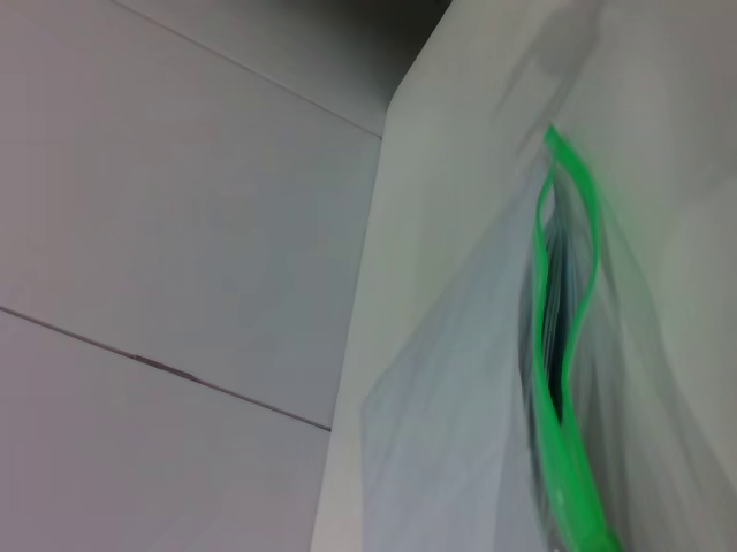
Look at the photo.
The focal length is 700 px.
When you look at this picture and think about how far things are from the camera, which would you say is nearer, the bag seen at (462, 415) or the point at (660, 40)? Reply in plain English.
Looks like the point at (660, 40).
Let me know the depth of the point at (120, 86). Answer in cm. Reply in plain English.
Looks like 66.1 cm.
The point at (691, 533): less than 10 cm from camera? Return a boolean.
False
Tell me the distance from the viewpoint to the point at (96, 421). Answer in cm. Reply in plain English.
Approximately 48.8 cm.
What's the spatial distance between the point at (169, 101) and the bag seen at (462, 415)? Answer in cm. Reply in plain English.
I'd say 46.2 cm.
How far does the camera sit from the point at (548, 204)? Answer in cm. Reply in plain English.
Close to 35.1 cm.
